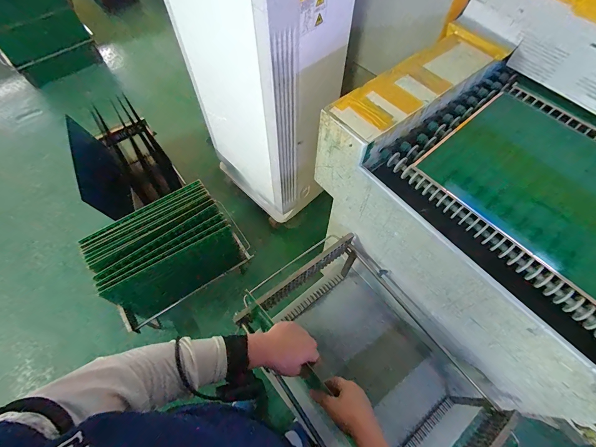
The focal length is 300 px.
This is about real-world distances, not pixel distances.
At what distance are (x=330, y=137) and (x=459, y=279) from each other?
0.434m

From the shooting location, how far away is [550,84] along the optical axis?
804mm

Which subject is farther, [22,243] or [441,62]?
[22,243]

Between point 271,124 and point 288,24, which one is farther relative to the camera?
point 271,124

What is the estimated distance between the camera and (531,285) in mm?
595

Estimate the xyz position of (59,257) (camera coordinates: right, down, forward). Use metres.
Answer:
(-1.348, 0.194, 1.674)

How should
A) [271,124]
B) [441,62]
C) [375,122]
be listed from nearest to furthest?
[375,122] → [441,62] → [271,124]

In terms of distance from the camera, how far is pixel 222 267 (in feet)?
4.668

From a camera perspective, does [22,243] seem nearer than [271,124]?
No

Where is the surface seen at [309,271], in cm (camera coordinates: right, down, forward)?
(3.4, 14.2, 87.9)

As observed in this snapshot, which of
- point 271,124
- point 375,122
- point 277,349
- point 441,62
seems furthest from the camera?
point 271,124

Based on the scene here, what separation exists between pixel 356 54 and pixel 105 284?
4.440ft

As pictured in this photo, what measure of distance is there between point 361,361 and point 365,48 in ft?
3.794

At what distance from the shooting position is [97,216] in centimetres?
178.2

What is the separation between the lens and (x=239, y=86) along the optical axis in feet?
4.893

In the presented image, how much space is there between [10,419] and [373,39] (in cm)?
133.0

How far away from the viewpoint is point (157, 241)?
1268 millimetres

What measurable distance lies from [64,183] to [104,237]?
95.5cm

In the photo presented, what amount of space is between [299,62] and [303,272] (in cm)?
64.7

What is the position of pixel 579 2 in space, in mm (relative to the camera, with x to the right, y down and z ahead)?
(663, -520, 696)

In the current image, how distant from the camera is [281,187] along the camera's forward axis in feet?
4.634

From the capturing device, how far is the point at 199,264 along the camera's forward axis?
4.533ft

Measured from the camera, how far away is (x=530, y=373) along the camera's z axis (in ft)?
2.074
